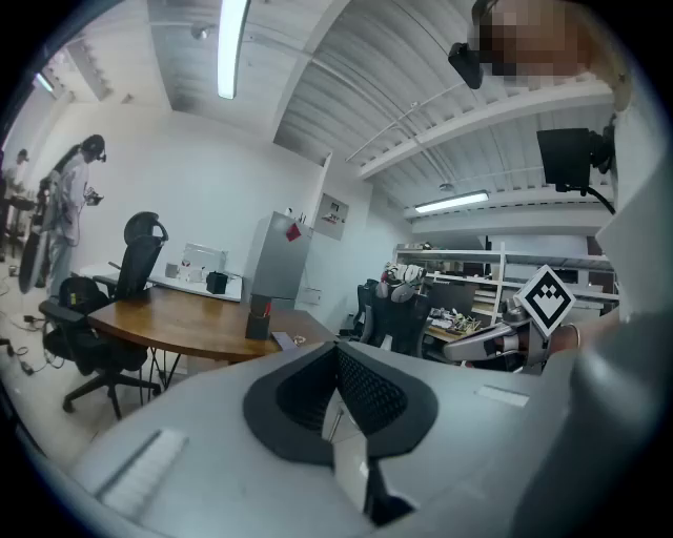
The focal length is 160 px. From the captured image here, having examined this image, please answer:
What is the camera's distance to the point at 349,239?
2.466 meters

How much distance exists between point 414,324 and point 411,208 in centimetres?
309.9

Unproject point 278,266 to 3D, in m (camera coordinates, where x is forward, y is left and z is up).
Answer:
(1.534, 0.584, 0.012)

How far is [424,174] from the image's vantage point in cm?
220.1

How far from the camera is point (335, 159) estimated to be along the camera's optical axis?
2246mm

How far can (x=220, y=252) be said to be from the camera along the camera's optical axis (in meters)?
1.067

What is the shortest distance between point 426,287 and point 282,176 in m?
3.098

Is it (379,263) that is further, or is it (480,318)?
(379,263)

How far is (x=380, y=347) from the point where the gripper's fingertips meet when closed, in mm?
1322

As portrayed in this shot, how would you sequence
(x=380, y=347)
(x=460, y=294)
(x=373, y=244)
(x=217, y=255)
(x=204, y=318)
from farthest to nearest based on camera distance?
(x=373, y=244) → (x=460, y=294) → (x=380, y=347) → (x=217, y=255) → (x=204, y=318)

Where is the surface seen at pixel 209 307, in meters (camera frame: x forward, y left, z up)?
(0.652, 0.627, -0.197)

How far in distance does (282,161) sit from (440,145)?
217.6cm

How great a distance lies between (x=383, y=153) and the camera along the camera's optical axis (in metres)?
2.033

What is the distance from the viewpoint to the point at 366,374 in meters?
0.075

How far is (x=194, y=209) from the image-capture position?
4.711ft

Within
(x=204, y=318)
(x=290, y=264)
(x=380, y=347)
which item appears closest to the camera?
(x=204, y=318)

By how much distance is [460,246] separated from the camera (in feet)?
10.641

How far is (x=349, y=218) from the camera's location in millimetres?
2443

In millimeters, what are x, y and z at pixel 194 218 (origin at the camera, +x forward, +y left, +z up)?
(1449, 1671, 584)

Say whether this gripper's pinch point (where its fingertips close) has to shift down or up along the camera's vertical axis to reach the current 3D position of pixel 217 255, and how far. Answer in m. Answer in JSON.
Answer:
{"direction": "up", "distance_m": 0.144}

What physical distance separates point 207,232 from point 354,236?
81.26 inches

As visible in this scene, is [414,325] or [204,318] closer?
[204,318]

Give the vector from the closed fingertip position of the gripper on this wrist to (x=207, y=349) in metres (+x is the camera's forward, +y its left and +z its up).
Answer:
(0.253, 0.389, -0.190)

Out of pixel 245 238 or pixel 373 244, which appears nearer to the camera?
pixel 245 238

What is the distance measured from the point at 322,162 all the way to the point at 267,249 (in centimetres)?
195.6

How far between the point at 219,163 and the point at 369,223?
255.0 centimetres

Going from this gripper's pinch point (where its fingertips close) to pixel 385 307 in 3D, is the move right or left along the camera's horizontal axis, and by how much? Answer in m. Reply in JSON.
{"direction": "right", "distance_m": 0.389}
